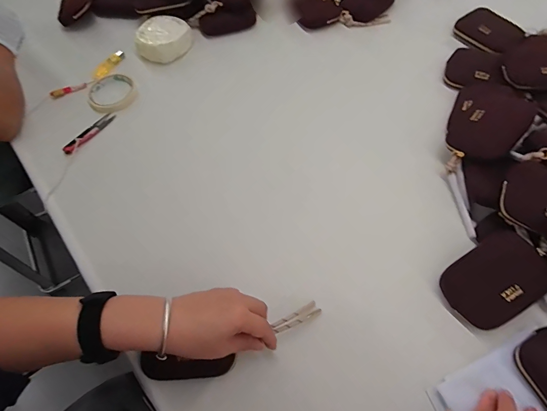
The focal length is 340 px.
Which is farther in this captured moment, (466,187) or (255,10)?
(255,10)

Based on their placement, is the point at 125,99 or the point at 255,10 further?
the point at 255,10

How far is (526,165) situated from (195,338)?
45.2 centimetres

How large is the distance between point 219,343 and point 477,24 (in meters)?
0.732

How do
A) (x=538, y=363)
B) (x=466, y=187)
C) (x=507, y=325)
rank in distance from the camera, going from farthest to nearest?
(x=466, y=187) > (x=507, y=325) > (x=538, y=363)

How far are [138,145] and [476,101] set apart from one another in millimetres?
581

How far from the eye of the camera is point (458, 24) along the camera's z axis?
668mm

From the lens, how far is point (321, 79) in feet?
2.171

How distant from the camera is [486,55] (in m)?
0.592

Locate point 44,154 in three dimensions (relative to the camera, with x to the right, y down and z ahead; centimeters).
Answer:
(-38.8, -8.7, 57.7)

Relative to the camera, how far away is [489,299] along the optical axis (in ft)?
1.340

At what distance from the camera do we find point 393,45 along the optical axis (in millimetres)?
680

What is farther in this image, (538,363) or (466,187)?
(466,187)

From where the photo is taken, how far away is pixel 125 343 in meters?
0.321

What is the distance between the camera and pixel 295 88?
66.4cm

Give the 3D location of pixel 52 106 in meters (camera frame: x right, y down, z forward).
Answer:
(-0.410, -0.184, 0.634)

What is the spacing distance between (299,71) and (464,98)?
0.984ft

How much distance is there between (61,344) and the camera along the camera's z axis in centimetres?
32.0

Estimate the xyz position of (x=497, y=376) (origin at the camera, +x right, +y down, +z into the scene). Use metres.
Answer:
(0.256, 0.195, 0.391)

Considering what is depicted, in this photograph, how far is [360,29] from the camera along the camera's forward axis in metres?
0.706

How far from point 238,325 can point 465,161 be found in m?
0.398

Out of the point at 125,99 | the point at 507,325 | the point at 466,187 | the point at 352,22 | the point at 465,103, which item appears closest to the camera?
the point at 507,325

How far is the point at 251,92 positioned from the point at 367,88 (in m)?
0.220
